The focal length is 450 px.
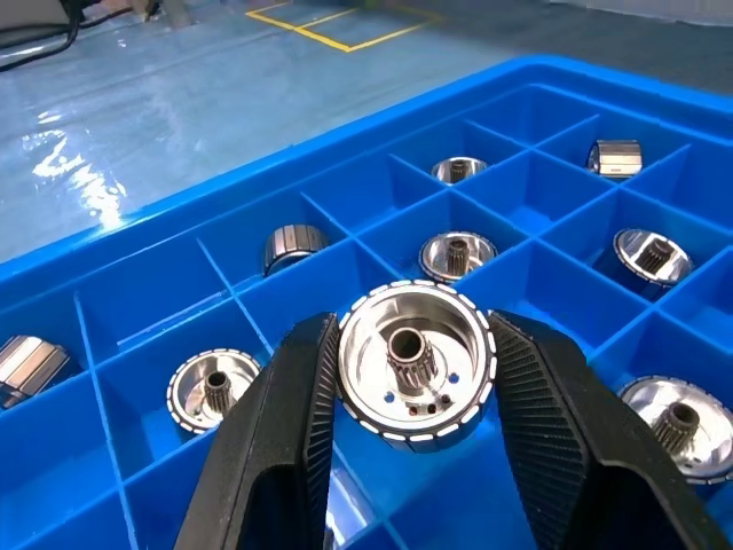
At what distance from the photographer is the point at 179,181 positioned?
13.14 inches

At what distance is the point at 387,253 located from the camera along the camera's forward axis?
0.21m

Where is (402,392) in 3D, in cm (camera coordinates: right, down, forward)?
(0.8, 2.3, 8.9)

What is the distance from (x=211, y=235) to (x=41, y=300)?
0.07 metres

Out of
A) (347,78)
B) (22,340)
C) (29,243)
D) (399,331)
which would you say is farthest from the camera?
(347,78)

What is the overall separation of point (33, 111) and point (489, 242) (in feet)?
1.75

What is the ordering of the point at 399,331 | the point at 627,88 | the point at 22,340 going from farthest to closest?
1. the point at 627,88
2. the point at 22,340
3. the point at 399,331

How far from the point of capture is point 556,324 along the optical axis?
18.5cm

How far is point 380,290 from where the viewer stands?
101 mm

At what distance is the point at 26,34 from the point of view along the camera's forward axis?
73.1cm

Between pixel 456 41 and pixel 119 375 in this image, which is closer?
pixel 119 375

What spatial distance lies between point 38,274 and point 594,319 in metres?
0.21

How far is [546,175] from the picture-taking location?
8.67 inches

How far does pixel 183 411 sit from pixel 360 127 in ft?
0.51

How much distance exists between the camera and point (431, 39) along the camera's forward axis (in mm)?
522

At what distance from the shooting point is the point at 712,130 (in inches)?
7.90

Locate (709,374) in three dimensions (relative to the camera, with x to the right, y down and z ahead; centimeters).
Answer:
(10.7, 3.0, 13.8)

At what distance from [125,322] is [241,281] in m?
0.05

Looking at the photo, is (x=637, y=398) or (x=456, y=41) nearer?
(x=637, y=398)

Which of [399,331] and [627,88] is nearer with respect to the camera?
[399,331]

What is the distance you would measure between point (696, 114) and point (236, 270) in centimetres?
22.5

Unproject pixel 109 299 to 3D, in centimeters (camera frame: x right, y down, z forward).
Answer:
(-10.8, 1.0, 19.3)

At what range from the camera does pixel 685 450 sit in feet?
0.41
